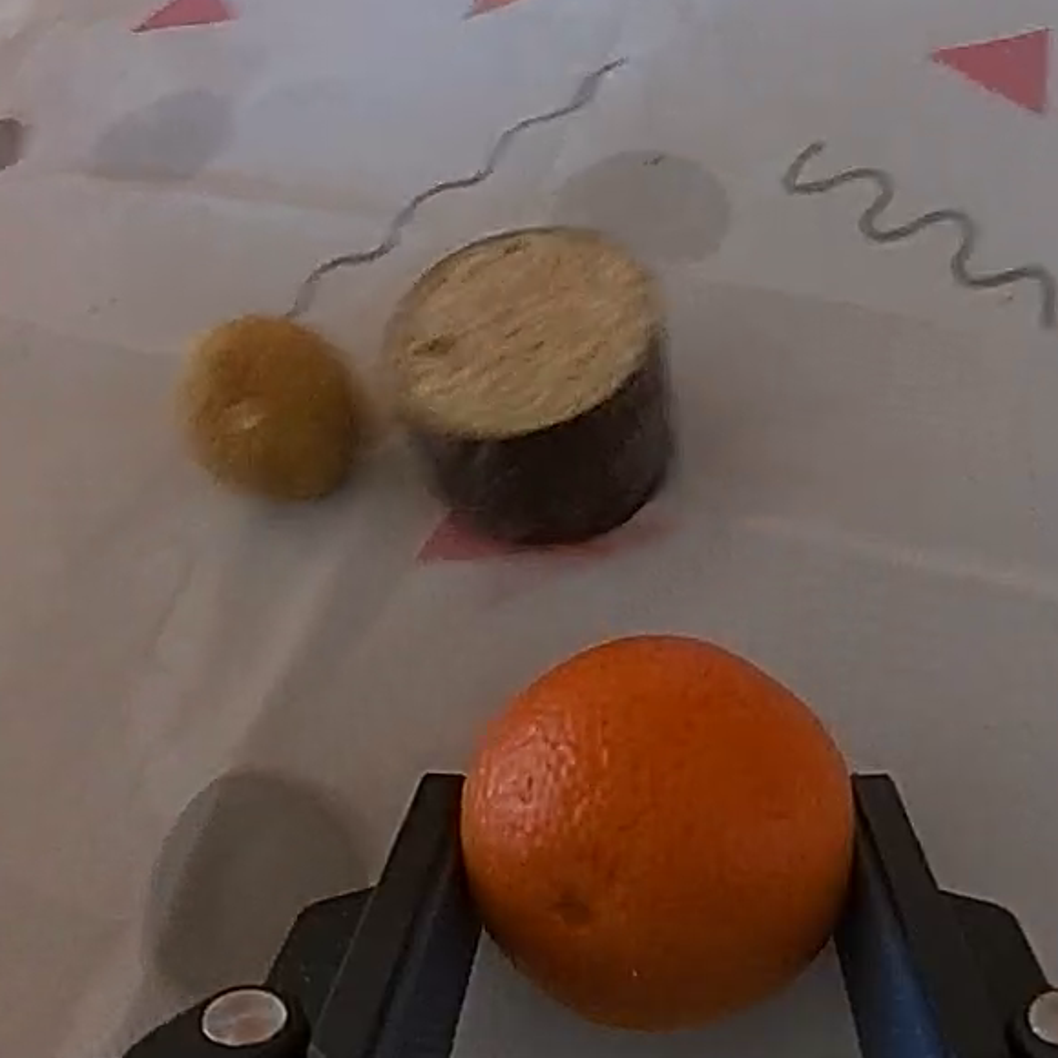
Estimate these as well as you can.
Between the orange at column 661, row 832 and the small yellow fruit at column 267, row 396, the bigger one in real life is the orange.
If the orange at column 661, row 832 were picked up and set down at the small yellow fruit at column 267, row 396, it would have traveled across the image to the left.
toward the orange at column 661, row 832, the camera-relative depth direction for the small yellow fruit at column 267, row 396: closer
